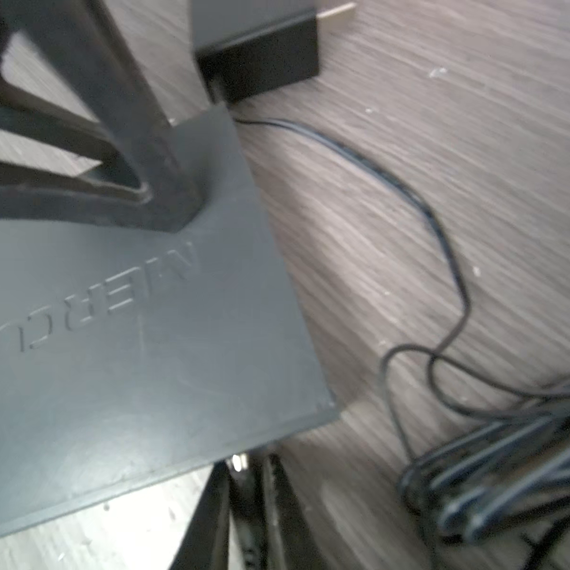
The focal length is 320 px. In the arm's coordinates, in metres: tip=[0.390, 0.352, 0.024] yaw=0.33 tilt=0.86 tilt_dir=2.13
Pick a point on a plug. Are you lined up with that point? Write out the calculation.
Plug: pixel (254, 38)
Where the gripper would land if it went straight down: (246, 470)
Offset right in the image ≈ 0.011 m
Offset up in the image ≈ 0.136 m
Image right, in the arm's axes = (cos(yaw), sin(yaw)) = (cos(0.33), sin(0.33)) = (0.946, 0.324)
Image up, in the arm's axes = (-sin(yaw), cos(yaw)) = (-0.324, 0.946)
Move = offset right × image right + offset up × image up = 0.011 × (0.946, 0.324) + 0.136 × (-0.324, 0.946) = (-0.034, 0.132) m
New position = tip + move = (0.390, 0.352) + (-0.034, 0.132) = (0.356, 0.484) m
Distance to move = √((-0.034)² + 0.132²) = 0.136 m
Lined up (within 0.02 m)? 0.136 ≥ 0.02, so no
